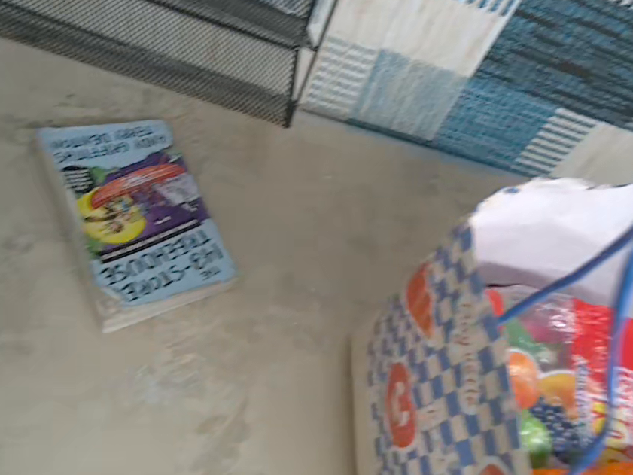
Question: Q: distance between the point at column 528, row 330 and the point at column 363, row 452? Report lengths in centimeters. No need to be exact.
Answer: 17 centimeters

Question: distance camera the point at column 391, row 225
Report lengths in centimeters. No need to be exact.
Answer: 62 centimeters

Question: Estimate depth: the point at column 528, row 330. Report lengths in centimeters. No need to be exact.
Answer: 33 centimeters

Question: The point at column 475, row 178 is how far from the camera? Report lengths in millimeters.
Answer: 721 millimeters

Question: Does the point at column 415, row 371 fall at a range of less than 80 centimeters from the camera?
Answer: yes

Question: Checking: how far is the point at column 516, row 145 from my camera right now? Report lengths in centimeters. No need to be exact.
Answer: 75 centimeters

